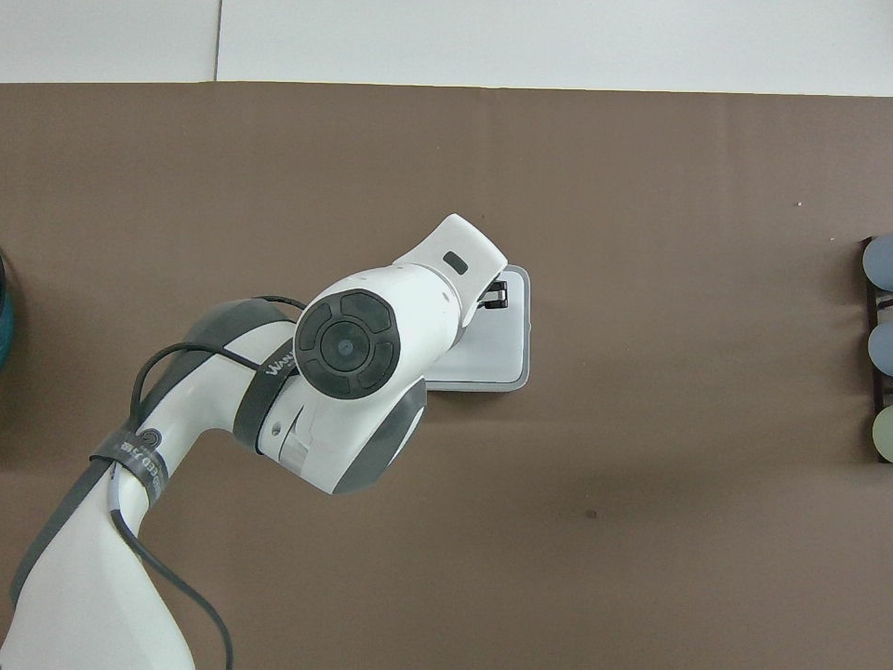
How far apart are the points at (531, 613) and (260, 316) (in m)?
0.56
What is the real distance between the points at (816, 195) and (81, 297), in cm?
104.3
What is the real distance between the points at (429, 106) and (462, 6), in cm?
16.9
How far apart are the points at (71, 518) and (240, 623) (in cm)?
51.4
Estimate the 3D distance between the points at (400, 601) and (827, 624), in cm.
55.7
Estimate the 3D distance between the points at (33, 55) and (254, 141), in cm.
35.6
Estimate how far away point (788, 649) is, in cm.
82.7
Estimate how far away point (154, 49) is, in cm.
93.7
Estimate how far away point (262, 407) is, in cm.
46.7
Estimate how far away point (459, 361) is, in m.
0.76
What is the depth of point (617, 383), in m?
0.87
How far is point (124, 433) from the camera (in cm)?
42.2
